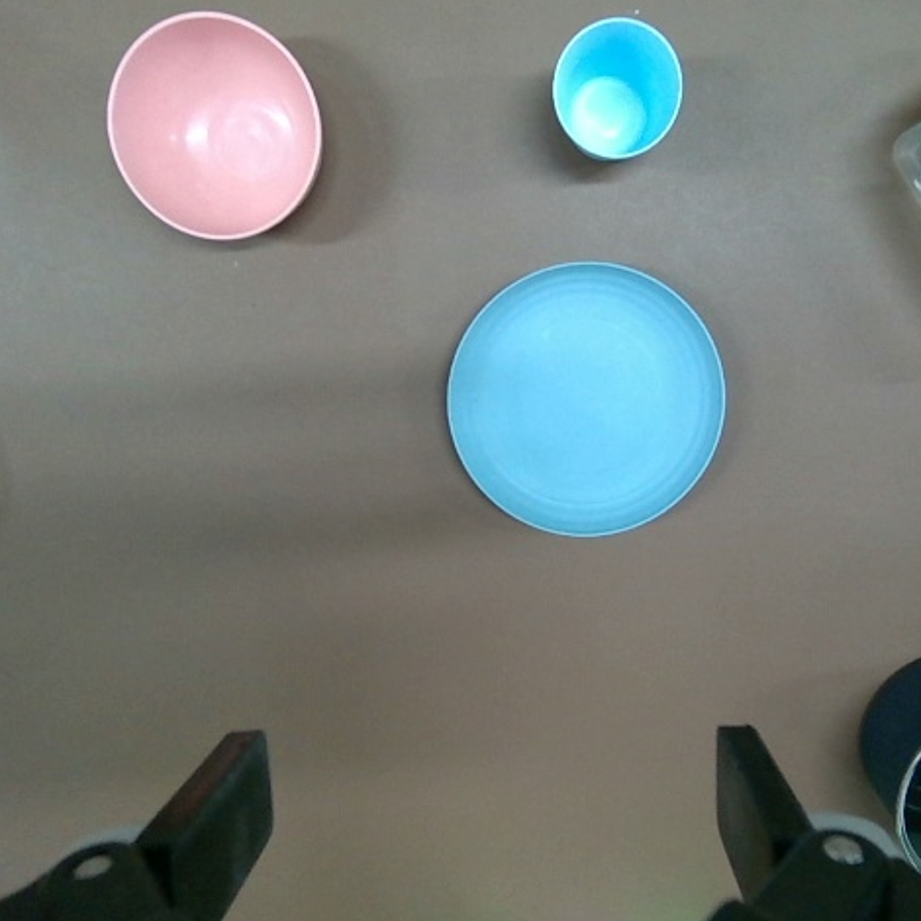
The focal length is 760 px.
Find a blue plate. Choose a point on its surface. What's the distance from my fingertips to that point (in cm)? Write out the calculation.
Where the fingertips would meet: pixel (495, 737), depth ≈ 16.4 cm
Blue plate: pixel (588, 398), depth ≈ 56.0 cm
Forward = object depth - fingertip depth = 56.0 - 16.4 = 39.6 cm
Right of the fingertips ≈ 4.3 cm
Down from the fingertips ≈ -10.6 cm
Total distance = √(forward² + right² + down²) = √(39.6² + 4.3² + (-10.6)²) = 41.2 cm
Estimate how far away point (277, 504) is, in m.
0.58
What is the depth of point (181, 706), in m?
0.62
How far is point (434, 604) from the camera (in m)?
0.60
